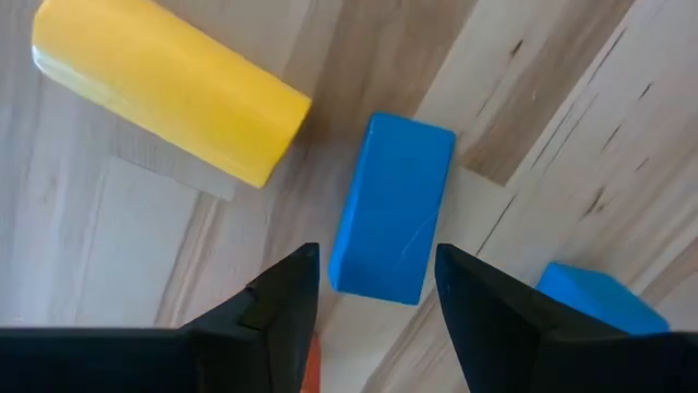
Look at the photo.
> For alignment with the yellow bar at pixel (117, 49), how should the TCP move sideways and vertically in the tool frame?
6.5 cm to the left and 6.0 cm up should do it.
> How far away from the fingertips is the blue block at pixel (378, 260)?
Around 0.3 cm, I'd say.
